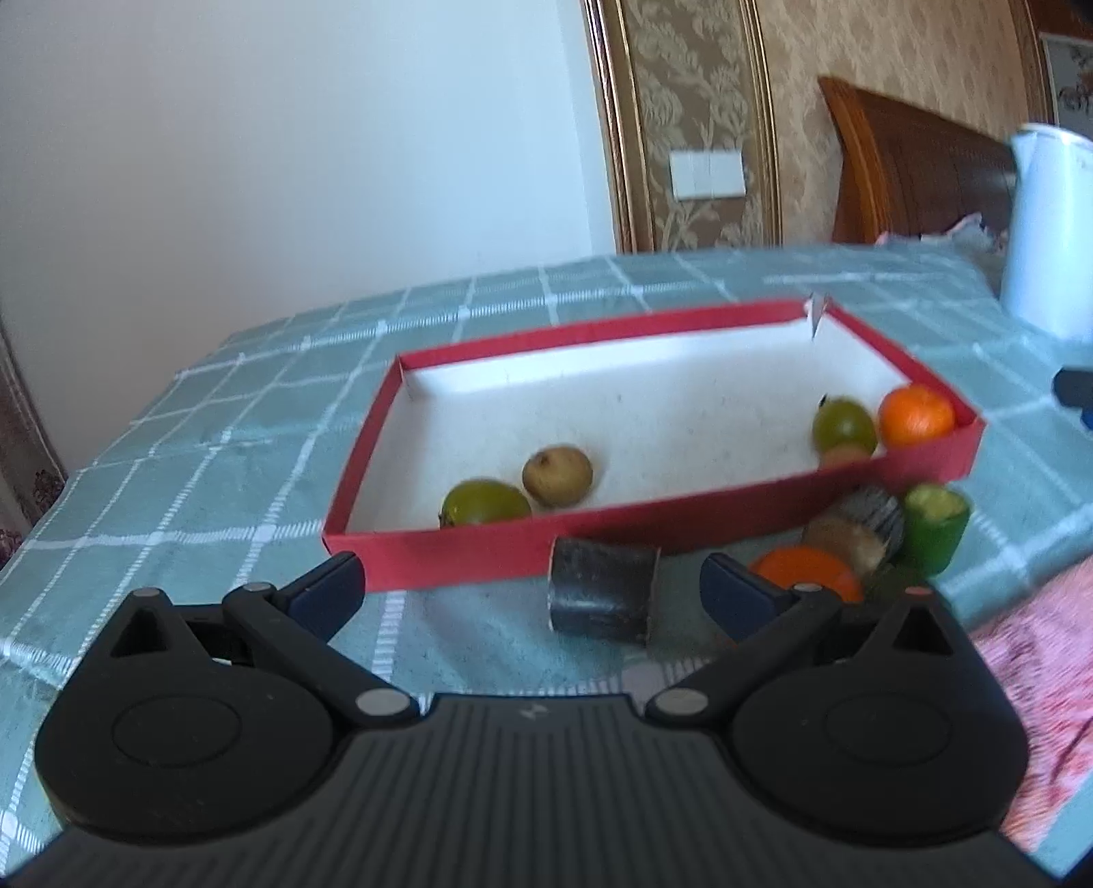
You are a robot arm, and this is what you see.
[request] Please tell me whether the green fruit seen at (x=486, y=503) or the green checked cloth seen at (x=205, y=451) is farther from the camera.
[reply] the green checked cloth
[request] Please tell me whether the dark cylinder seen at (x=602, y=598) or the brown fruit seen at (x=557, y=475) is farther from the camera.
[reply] the brown fruit
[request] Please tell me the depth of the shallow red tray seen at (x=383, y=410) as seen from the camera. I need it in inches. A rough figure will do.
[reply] around 11 in
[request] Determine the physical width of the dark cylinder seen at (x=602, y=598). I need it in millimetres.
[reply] around 33 mm
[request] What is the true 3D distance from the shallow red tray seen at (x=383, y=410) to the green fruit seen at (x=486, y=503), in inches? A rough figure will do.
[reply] around 5 in
